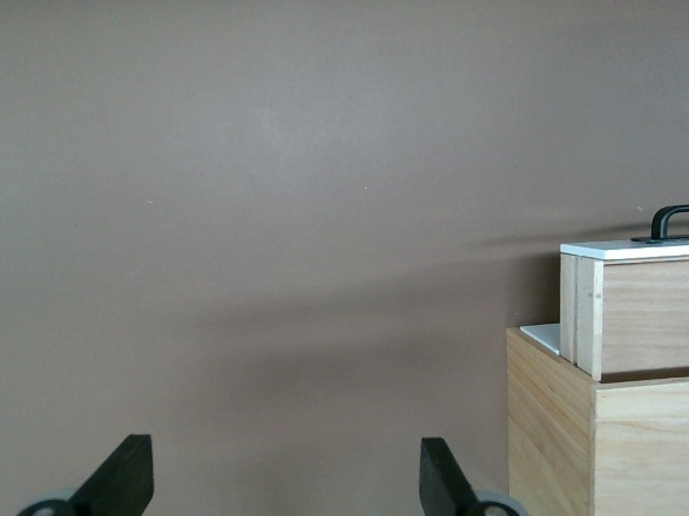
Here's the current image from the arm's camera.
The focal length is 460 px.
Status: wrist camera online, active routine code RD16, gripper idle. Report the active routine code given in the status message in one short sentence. The active routine code is RD16.
Give the vertical distance between the gripper's pointing direction and the spot at (x=637, y=306) in the hand-mounted camera view. Use mm. No need to be exact. Leave out the unit. Positive means up. 9
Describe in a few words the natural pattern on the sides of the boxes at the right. Light wood grain
Would you say the end effector should go up or down, in its camera view, to point directly at the box at (x=594, y=456)? down
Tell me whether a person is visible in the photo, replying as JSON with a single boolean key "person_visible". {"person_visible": false}
What distance along the pointing axis separates the jaws from the spot at (x=637, y=306), in mm? No need to be exact. Leave out the unit. 267
Is the gripper currently to the right of the box at (x=594, y=456), so that it must move left? Write 1 for yes and 0 for no. 0
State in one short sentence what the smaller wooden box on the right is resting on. The smaller wooden box is resting on top of a larger wooden box.
